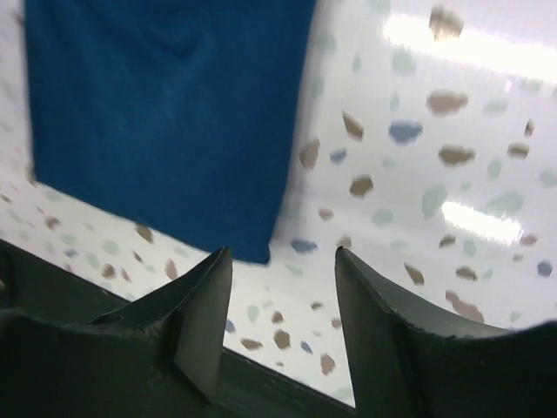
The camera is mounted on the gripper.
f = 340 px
In this image, how far are the gripper's fingertips from the navy cloth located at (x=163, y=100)?
0.16 m.
